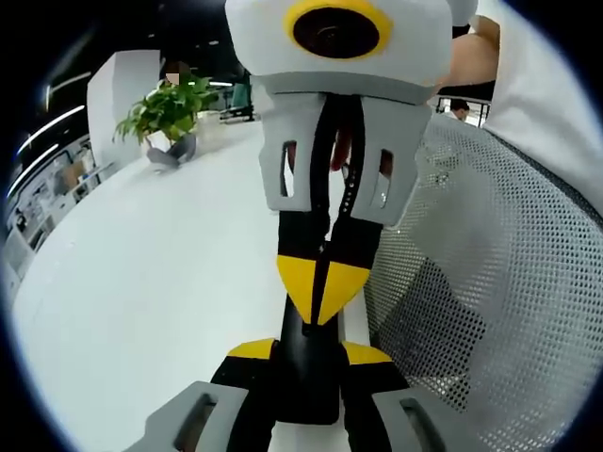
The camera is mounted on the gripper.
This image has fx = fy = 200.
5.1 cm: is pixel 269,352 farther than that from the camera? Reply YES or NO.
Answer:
YES
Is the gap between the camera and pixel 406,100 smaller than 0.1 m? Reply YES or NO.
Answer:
YES
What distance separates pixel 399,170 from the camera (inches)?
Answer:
Roughly 3.1 in.
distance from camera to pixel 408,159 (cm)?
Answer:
7.7 cm, roughly.
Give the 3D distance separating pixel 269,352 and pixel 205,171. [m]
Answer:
Around 0.443 m, point to point.
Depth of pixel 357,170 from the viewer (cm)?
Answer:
Approximately 8.6 cm.
